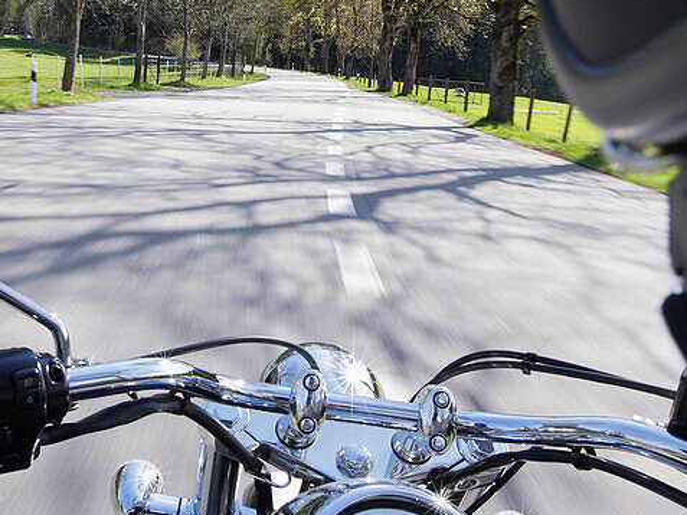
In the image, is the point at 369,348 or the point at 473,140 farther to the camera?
the point at 473,140

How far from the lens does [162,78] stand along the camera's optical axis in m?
40.8

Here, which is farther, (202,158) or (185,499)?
(202,158)

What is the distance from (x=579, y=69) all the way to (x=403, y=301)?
3.79 m

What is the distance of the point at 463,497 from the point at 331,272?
3594mm

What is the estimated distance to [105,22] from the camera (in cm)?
7073

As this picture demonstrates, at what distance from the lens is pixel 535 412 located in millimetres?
3315

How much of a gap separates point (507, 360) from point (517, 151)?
13665 mm

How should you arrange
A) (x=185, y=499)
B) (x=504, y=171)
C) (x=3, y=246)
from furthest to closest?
(x=504, y=171), (x=3, y=246), (x=185, y=499)

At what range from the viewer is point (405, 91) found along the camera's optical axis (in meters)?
44.0

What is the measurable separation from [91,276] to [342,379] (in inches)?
127

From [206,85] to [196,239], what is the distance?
117ft

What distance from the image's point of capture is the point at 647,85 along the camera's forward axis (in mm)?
676

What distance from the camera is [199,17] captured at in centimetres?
4079

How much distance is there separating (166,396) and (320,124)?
1570 centimetres

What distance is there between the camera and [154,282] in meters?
4.31

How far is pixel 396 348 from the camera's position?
3.76 m

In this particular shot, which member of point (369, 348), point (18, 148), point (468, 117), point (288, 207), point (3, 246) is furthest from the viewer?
point (468, 117)

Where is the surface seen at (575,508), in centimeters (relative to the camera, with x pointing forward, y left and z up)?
(260, -68, -77)

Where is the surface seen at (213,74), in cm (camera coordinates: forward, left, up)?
(5577, 992, 1403)

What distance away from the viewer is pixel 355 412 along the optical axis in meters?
1.23

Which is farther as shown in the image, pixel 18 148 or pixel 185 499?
pixel 18 148

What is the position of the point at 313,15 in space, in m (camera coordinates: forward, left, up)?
(40.68, 1.74, 13.29)
